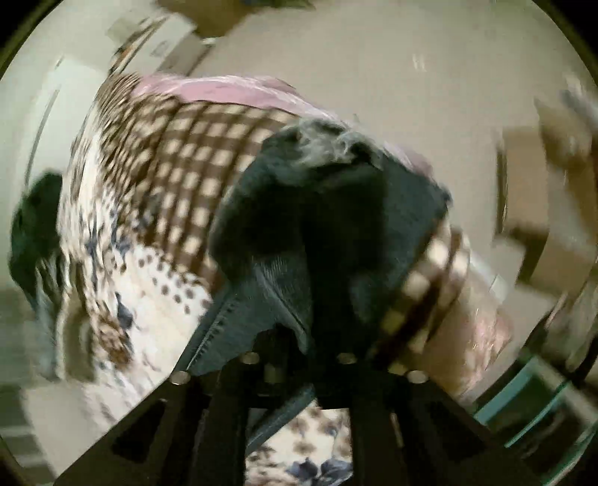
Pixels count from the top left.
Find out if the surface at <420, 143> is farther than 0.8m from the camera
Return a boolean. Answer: false
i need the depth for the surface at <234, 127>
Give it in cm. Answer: 21.2cm
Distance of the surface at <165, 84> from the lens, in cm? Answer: 30.3cm
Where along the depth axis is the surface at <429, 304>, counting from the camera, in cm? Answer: 13.9cm
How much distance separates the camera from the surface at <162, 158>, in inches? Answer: 9.6in
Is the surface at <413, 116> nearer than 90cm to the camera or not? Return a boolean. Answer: true
